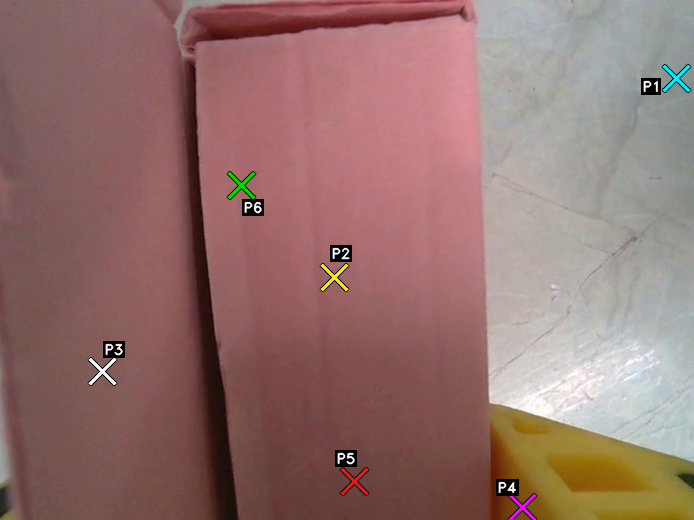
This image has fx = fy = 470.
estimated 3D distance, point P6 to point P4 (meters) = 0.060
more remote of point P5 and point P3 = point P5
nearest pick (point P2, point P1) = point P2
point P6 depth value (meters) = 0.064
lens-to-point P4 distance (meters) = 0.065
